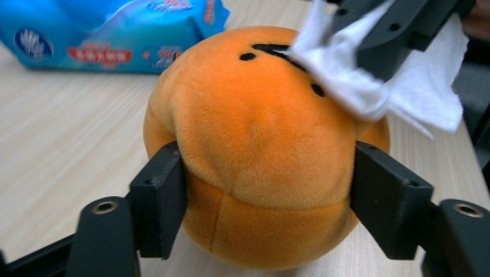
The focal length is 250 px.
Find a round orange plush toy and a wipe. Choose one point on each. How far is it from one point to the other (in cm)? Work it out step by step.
Round orange plush toy: pixel (264, 134), depth ≈ 7.4 cm
Wipe: pixel (415, 95), depth ≈ 8.7 cm
Offset in the image plane ≈ 5.5 cm
Depth offset = 8.7 - 7.4 = 1.3 cm
Straight-line distance = sqrt(offset in the image plane^2 + depth offset^2) = sqrt(5.5^2 + 1.3^2) = 5.7 cm
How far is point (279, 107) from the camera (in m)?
0.075
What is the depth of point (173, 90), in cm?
8.7
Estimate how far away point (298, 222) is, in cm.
7.8
